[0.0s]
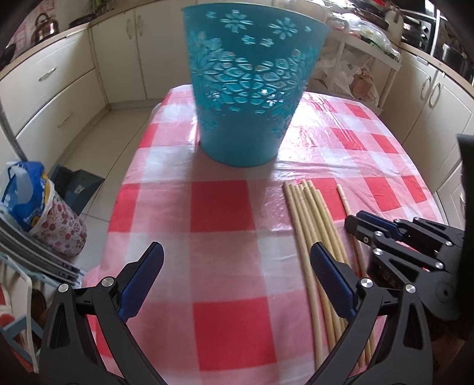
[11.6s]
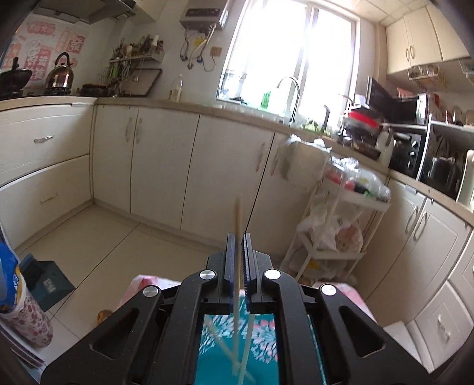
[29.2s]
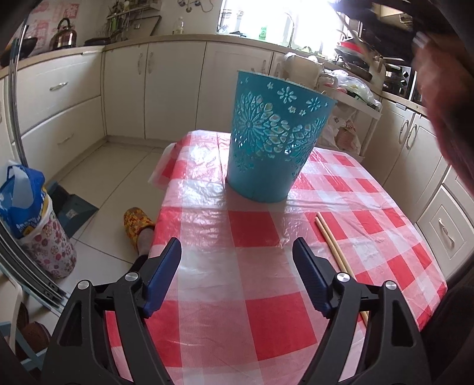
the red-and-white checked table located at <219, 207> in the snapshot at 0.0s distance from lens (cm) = 16.7
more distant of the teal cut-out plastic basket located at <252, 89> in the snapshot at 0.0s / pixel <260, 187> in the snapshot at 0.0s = pixel <260, 187> in the snapshot at 0.0s
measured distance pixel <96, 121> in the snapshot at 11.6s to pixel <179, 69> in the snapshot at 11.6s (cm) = 78.7
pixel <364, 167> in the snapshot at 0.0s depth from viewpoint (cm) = 22.1
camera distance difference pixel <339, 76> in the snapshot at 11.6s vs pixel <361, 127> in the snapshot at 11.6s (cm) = 23.2
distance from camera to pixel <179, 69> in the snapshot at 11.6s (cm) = 121.4
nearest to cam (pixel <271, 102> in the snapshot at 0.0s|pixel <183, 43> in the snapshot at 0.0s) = pixel <271, 102> in the snapshot at 0.0s
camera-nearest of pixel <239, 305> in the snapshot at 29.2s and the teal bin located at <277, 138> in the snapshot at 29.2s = pixel <239, 305> in the snapshot at 29.2s
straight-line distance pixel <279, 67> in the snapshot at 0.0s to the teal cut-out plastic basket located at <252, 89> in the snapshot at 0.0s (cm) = 2.7
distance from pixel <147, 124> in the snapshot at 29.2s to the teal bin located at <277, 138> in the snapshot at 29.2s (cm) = 118.6
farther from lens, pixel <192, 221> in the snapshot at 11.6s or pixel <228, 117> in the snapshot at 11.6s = pixel <192, 221> in the snapshot at 11.6s
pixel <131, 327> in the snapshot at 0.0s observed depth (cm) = 9.2
